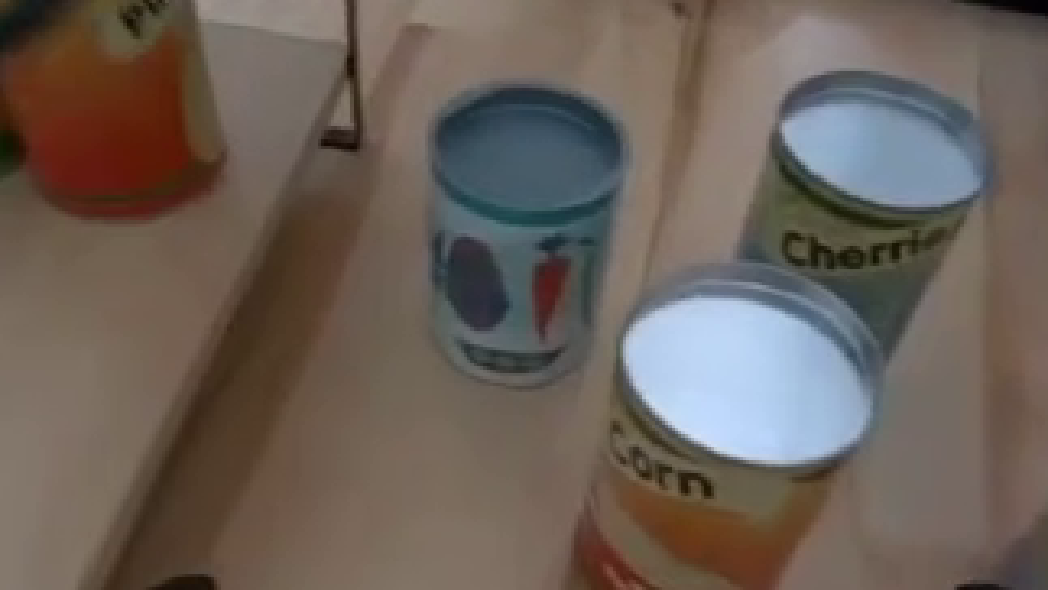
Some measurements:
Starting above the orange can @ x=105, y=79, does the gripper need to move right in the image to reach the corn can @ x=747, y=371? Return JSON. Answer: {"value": "yes"}
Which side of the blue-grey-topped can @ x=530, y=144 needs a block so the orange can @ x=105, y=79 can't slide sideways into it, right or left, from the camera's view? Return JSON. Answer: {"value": "left"}
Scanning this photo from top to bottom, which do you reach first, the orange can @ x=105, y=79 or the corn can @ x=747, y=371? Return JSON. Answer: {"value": "the orange can"}
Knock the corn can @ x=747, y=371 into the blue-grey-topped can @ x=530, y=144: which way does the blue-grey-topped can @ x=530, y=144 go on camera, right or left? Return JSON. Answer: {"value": "left"}
